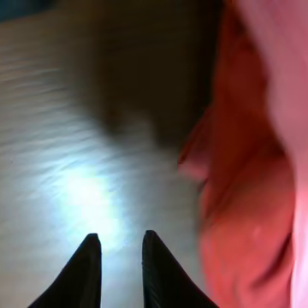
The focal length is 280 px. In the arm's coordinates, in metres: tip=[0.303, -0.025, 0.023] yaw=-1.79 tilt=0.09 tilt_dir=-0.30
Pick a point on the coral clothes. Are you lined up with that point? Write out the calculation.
Coral clothes: at (294, 154)
Spot straight below the gripper: (119, 202)
Error right in the image ≈ 0.063 m
Error up in the image ≈ 0.030 m
Image right, in the arm's axes = (cos(yaw), sin(yaw)) = (cos(-1.79), sin(-1.79)) = (-0.217, -0.976)
Image up, in the arm's axes = (-sin(yaw), cos(yaw)) = (0.976, -0.217)
Move = error right × image right + error up × image up = 0.063 × (-0.217, -0.976) + 0.030 × (0.976, -0.217) = (0.016, -0.068) m
Target = tip + move = (0.303, -0.025) + (0.016, -0.068) = (0.319, -0.093) m
Length of the move = √(0.016² + (-0.068)²) = 0.070 m
Lined up (within 0.02 m)? 0.070 ≥ 0.02, so no
